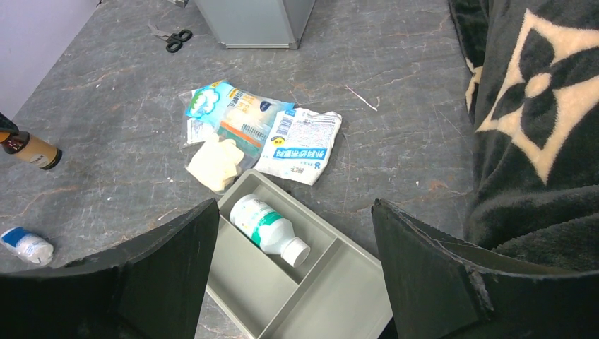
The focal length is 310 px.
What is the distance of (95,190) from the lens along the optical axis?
0.497 m

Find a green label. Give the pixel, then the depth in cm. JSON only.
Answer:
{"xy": [265, 226], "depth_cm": 34.3}

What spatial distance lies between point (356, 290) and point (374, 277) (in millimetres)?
24

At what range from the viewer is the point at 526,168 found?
0.222 metres

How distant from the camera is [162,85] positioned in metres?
0.576

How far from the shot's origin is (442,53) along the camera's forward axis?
450 mm

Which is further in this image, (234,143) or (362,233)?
(234,143)

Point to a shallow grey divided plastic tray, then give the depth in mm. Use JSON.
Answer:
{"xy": [332, 296], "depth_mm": 336}

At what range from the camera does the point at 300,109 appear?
44.4cm

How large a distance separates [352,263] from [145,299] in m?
0.295

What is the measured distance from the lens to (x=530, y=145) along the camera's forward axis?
0.223 metres

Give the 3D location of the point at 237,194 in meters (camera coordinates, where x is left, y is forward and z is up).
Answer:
(0.078, 0.397, -0.031)

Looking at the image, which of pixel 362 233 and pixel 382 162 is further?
pixel 382 162

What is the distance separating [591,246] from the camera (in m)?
0.140

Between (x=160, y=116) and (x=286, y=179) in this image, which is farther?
(x=160, y=116)

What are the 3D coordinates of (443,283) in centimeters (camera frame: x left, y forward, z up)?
(-3.7, 7.7, -2.9)

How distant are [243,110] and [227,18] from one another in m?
0.171

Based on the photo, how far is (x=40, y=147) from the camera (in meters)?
0.521

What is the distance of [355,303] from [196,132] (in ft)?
1.128
